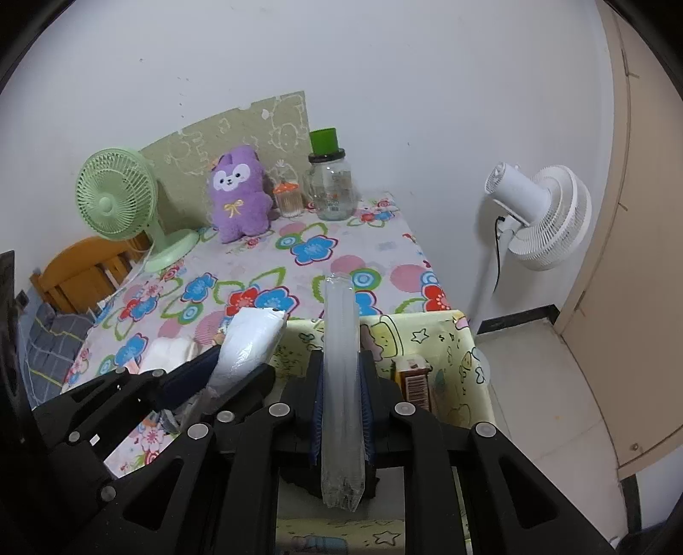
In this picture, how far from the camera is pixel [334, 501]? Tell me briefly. Depth: 8.5 cm.
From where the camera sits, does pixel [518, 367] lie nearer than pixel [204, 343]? No
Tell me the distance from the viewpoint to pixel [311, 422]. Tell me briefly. Somewhere near 7.4 cm.
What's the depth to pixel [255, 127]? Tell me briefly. 50.2 cm from the camera.
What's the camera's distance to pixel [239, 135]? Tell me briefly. Looks like 50.9 cm.
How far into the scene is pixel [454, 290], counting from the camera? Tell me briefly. 86.5 cm.
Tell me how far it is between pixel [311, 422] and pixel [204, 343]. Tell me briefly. Approximately 31.0 cm.
